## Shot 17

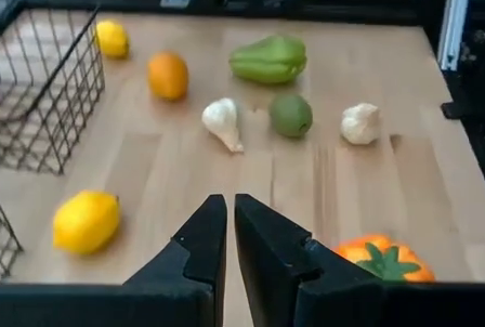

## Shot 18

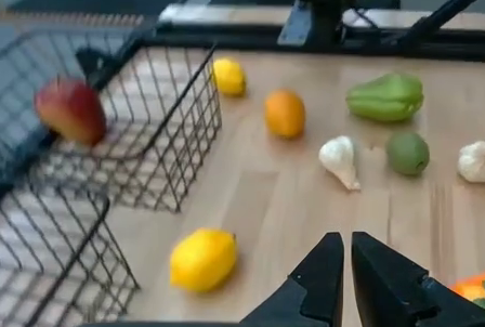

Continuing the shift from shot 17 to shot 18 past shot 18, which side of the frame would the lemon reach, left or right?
right
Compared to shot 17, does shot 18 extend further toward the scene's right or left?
left
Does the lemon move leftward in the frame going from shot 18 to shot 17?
yes
